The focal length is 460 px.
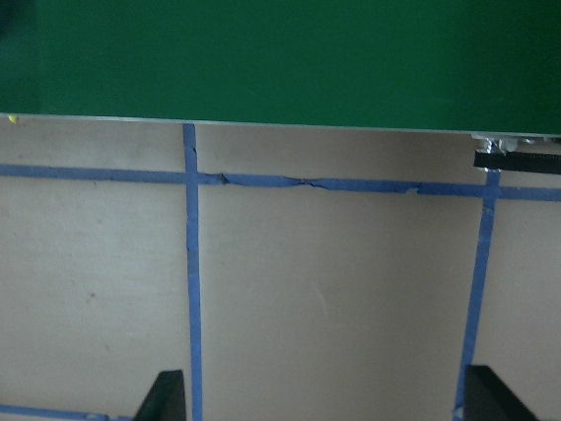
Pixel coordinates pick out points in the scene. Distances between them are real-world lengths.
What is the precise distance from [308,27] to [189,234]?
0.197 metres

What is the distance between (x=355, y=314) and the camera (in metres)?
0.389

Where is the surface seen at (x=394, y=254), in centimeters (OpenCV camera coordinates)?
(9.4, 3.7, 37.3)

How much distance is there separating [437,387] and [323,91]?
0.909ft

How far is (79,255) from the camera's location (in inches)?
16.12

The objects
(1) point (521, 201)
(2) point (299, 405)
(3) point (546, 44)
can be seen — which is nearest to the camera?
(3) point (546, 44)

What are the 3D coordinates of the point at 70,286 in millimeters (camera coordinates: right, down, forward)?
(-191, 69, 418)

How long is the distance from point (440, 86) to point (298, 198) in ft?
0.461

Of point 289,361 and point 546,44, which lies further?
point 289,361

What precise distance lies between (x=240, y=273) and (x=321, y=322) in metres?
0.083

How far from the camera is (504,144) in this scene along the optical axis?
1.030ft

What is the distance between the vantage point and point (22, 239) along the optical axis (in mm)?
413

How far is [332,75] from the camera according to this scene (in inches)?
11.35

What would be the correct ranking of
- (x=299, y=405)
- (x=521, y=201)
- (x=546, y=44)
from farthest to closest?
(x=299, y=405) → (x=521, y=201) → (x=546, y=44)

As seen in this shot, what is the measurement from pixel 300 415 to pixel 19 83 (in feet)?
1.161

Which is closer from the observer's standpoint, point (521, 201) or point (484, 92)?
point (484, 92)

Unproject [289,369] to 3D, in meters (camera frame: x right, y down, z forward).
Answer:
(0.008, 0.143, 0.410)

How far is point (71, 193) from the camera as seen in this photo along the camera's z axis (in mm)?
397

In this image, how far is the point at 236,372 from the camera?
417 millimetres

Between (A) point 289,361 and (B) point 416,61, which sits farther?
(A) point 289,361

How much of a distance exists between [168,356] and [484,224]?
0.300 metres

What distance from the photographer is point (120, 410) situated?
0.443 meters

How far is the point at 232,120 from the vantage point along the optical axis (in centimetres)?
29.9
